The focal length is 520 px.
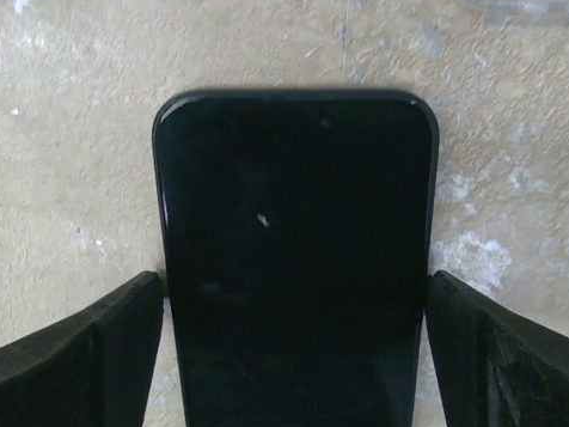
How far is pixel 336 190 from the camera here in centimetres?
13.7

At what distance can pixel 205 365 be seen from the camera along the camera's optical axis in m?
0.16

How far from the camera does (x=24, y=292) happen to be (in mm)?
156

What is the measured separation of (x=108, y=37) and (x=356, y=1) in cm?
6.2

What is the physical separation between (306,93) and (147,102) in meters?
0.04

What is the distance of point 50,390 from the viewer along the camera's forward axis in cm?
8.2

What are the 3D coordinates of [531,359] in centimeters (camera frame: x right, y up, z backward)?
(4.0, -2.4, -8.2)

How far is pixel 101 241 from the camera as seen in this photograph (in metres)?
0.15

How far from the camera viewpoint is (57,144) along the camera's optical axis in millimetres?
140

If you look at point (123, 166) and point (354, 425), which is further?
point (354, 425)

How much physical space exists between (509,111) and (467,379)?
0.07 meters

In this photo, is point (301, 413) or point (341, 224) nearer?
point (341, 224)

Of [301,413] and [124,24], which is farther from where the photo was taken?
[301,413]

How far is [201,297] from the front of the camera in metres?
0.15

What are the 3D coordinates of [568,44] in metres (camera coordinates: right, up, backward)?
(0.072, 0.042, -0.129)

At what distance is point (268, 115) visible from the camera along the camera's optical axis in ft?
0.43

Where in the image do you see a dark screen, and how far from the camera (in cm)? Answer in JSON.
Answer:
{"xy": [298, 232], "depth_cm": 14.1}
